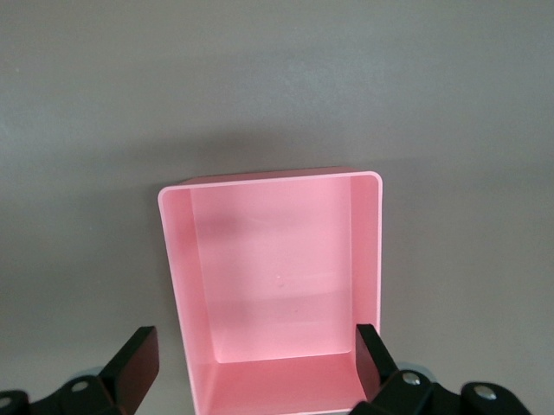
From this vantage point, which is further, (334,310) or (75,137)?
(334,310)

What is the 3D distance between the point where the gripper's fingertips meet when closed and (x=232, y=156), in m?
0.310

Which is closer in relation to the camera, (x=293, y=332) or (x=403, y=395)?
(x=403, y=395)

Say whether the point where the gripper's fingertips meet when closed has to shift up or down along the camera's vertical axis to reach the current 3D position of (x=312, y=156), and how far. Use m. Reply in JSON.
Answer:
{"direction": "up", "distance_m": 0.130}

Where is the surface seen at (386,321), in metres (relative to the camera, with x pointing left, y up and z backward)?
(-0.168, -0.175, -0.520)

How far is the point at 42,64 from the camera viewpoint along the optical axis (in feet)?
1.321

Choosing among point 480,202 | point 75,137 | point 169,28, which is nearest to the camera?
point 169,28

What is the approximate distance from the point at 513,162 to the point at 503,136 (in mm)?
42

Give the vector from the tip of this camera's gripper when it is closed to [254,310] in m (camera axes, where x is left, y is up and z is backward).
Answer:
(0.027, -0.095, -0.343)

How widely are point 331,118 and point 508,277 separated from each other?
0.365m

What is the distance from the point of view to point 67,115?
42.0 cm

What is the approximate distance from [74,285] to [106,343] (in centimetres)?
10.6

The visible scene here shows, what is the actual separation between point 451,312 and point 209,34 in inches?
20.75

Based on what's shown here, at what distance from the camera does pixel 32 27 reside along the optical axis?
1.286ft

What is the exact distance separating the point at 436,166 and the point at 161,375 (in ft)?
1.720

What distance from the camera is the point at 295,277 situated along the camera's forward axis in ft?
1.618

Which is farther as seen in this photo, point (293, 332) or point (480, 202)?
point (293, 332)

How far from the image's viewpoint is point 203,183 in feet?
1.200

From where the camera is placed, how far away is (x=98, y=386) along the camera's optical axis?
0.104 m

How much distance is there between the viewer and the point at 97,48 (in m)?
0.400

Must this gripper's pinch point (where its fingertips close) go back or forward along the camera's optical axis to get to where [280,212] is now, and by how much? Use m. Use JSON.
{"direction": "forward", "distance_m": 0.300}

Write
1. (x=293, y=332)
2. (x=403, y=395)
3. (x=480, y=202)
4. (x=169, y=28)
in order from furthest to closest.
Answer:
(x=293, y=332) > (x=480, y=202) > (x=169, y=28) > (x=403, y=395)

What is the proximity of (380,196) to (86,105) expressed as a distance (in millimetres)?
375

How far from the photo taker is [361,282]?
0.450 metres

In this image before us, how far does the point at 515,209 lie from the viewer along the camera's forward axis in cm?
47.6

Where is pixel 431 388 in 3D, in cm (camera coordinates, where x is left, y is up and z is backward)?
(-4.6, -5.4, -10.0)

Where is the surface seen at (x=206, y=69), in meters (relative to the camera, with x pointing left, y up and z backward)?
(0.089, 0.172, -0.411)
